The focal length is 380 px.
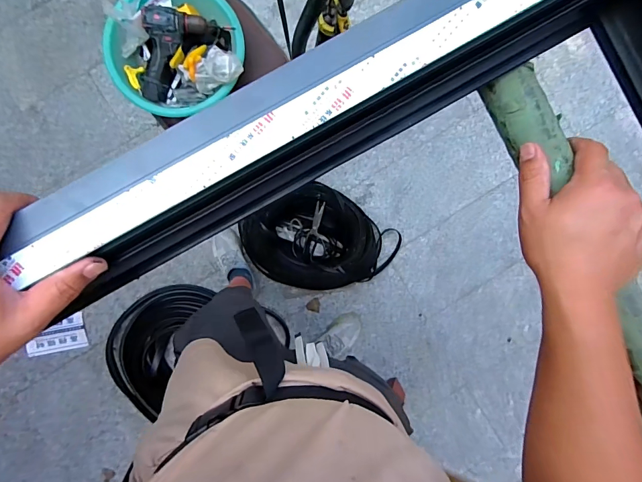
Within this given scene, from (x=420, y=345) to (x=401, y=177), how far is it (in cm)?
64.7

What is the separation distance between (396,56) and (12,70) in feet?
5.432

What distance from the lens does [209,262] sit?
138.8 cm

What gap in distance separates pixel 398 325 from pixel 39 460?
1.435m

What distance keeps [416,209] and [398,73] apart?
1209mm

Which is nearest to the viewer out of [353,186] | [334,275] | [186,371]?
[186,371]

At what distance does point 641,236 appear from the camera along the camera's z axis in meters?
0.320

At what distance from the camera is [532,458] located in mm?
350

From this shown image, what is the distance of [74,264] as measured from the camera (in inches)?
10.78

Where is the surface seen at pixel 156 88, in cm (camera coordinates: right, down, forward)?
(-39.2, -36.4, 89.7)

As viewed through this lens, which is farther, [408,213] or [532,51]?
[408,213]

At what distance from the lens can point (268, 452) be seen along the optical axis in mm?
290

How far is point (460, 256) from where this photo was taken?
144.8 centimetres

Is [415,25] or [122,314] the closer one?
[415,25]

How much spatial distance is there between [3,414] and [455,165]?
1.905 meters

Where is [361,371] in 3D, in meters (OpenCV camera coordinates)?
(0.088, 0.280, 0.805)

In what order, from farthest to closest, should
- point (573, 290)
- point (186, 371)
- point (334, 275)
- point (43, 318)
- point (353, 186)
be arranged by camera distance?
point (353, 186)
point (334, 275)
point (186, 371)
point (573, 290)
point (43, 318)

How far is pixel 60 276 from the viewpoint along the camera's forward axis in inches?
10.66

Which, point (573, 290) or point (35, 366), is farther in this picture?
point (35, 366)

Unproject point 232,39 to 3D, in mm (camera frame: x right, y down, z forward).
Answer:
(-214, -487, 908)

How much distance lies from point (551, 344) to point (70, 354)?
60.91 inches

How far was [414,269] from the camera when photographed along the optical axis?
143.7cm

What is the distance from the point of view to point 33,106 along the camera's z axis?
1.355 metres
